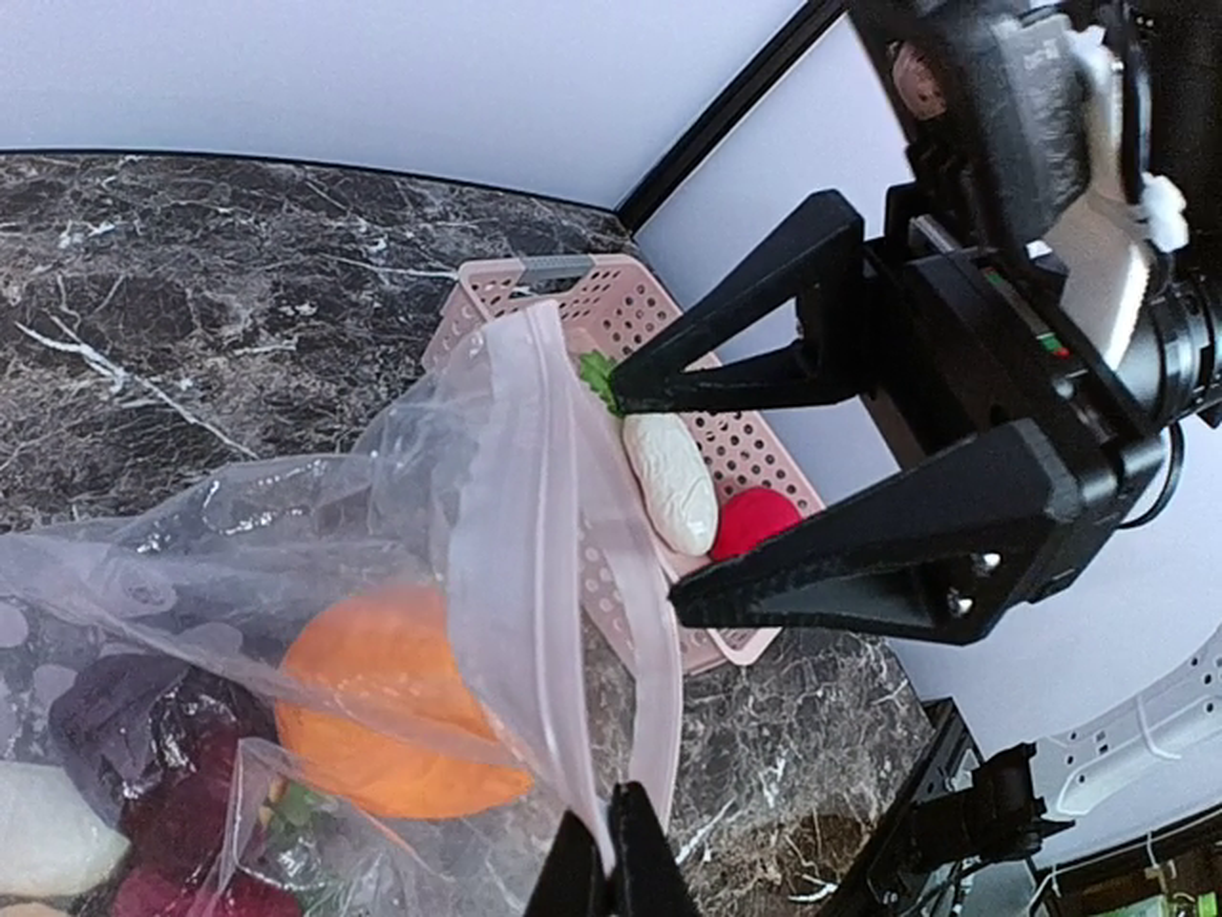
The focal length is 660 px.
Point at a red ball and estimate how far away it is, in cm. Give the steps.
Position in the image: (757, 514)
Edge pixels: (716, 538), (786, 498)
Size in the image = √((786 − 716)² + (538 − 498)²) = 81 px
Real size ≈ 6.2 cm
Distance = focal length × real size ÷ size in the image = 660 × 6.2 ÷ 81 = 50.5 cm
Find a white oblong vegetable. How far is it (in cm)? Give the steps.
Position in the image: (663, 453)
Edge pixels: (645, 492), (708, 470)
Size in the image = √((708 − 645)² + (492 − 470)²) = 67 px
Real size ≈ 5.0 cm
Distance = focal length × real size ÷ size in the image = 660 × 5.0 ÷ 67 = 49.3 cm
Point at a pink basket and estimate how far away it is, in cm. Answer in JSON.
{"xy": [613, 304], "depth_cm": 55.7}
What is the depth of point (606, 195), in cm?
79.0
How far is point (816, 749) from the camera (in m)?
0.465
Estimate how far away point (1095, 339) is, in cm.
11.6
